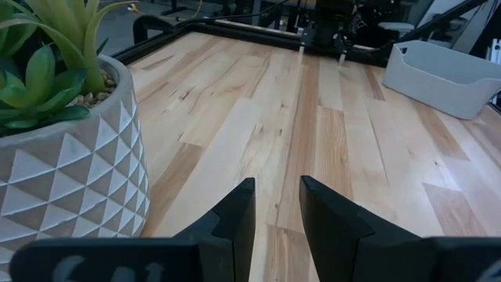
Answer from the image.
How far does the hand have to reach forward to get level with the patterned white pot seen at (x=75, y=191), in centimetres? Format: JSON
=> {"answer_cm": 1.8}
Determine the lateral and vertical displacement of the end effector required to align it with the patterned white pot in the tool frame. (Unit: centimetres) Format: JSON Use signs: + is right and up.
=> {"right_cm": -10.3, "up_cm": -1.3}
